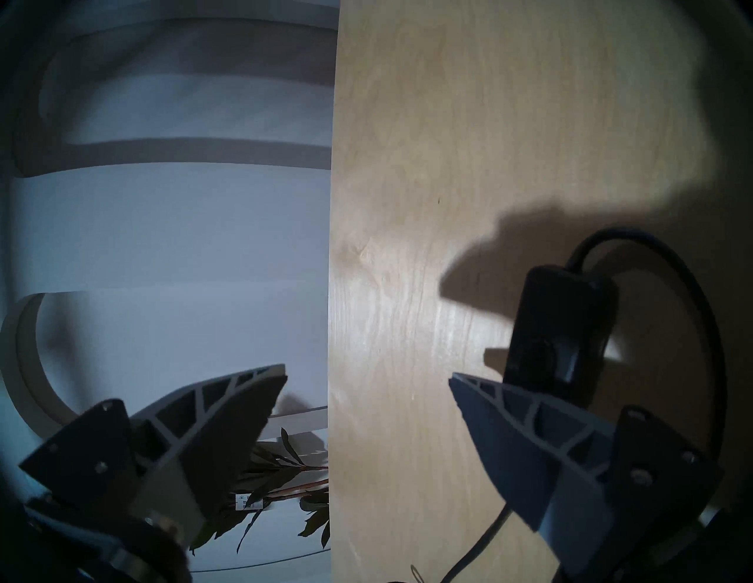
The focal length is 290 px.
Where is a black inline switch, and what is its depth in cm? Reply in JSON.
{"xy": [566, 308], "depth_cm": 7.7}
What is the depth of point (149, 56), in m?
1.039
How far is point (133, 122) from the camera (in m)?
1.090
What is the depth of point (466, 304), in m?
0.137
